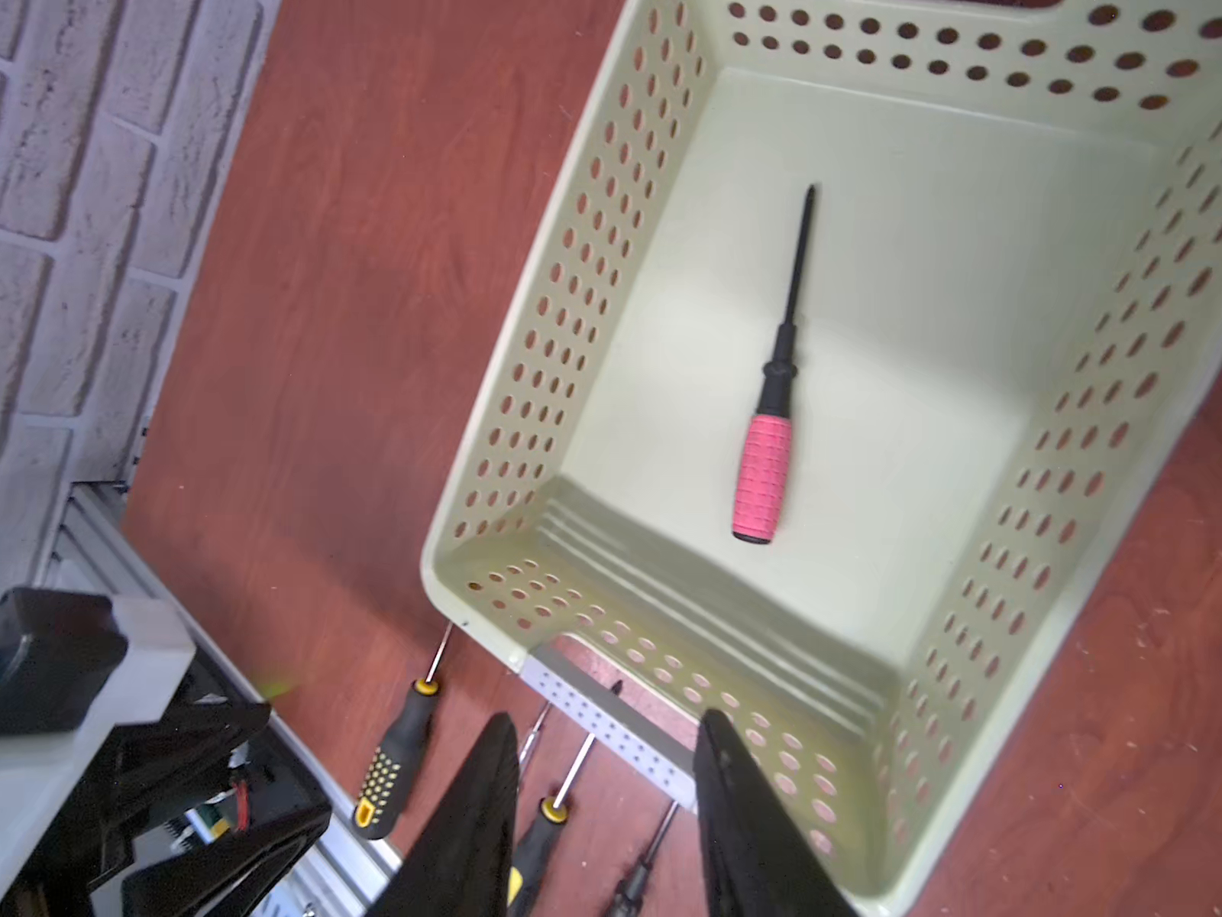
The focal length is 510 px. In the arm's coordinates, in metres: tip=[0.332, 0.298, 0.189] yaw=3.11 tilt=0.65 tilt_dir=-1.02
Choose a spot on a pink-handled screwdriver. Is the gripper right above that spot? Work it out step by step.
Pink-handled screwdriver: at (765, 446)
Going straight down, the gripper lands at: (755, 588)
Error right in the image ≈ 0.008 m
Error up in the image ≈ 0.064 m
Image right, in the arm's axes = (cos(yaw), sin(yaw)) = (cos(3.11), sin(3.11)) = (-1.000, 0.032)
Image up, in the arm's axes = (-sin(yaw), cos(yaw)) = (-0.032, -1.000)
Move = error right × image right + error up × image up = 0.008 × (-1.000, 0.032) + 0.064 × (-0.032, -1.000) = (-0.010, -0.064) m
New position = tip + move = (0.332, 0.298) + (-0.010, -0.064) = (0.322, 0.234) m
Distance to move = √((-0.010)² + (-0.064)²) = 0.065 m
Lined up (within 0.02 m)? 0.065 ≥ 0.02, so no
